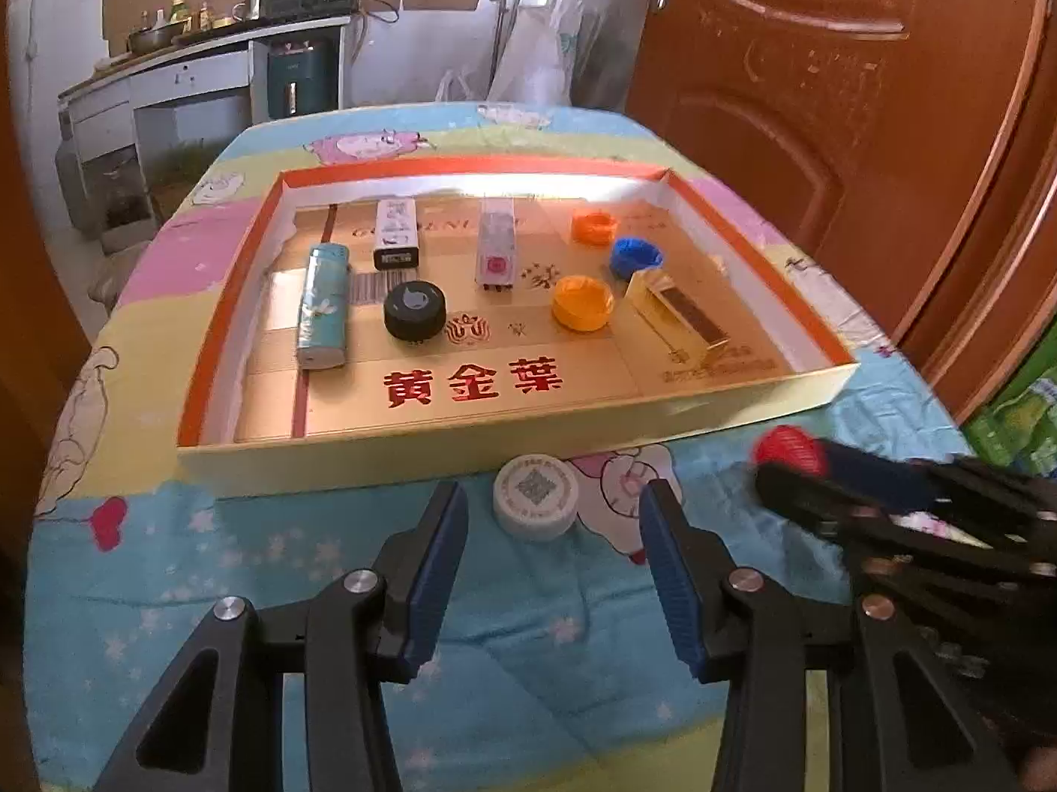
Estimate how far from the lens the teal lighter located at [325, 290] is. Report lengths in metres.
Close to 0.199 m.
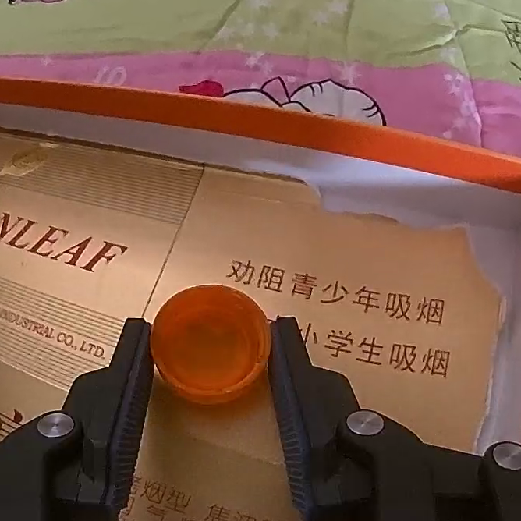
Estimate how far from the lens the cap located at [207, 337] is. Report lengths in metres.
Close to 0.120 m.
